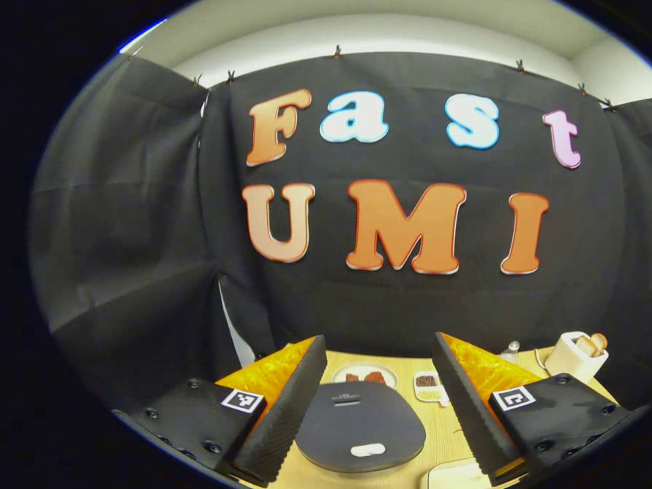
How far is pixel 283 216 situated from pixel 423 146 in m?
0.548

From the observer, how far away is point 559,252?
505 mm

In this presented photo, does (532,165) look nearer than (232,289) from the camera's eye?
Yes

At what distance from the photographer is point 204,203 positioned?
94.7cm

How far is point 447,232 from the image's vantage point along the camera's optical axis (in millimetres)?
639

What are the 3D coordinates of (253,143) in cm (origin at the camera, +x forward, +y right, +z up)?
(82.4, -30.8, 44.3)

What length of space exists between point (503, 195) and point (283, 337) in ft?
3.838

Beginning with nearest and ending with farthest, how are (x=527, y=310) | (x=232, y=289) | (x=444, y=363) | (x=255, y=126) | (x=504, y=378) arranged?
(x=504, y=378), (x=444, y=363), (x=527, y=310), (x=255, y=126), (x=232, y=289)

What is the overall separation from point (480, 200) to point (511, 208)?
0.115 meters

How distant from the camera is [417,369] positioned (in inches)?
25.85

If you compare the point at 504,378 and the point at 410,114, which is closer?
the point at 504,378

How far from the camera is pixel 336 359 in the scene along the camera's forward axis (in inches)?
30.75

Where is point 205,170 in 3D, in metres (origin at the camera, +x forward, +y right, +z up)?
(0.917, -0.568, 0.368)

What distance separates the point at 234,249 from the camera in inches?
39.98

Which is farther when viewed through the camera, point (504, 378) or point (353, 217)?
point (353, 217)

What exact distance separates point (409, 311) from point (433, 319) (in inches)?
3.73

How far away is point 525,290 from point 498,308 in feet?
0.400

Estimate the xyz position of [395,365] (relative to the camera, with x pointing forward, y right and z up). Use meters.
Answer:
(0.701, 0.223, -0.493)

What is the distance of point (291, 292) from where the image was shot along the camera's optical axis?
0.925 metres

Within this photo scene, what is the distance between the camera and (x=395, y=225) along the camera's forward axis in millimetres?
689

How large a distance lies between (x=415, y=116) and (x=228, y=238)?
36.38 inches

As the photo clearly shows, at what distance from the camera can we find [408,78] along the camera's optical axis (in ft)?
1.927

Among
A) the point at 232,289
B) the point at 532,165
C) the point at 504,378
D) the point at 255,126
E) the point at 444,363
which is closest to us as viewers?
the point at 504,378
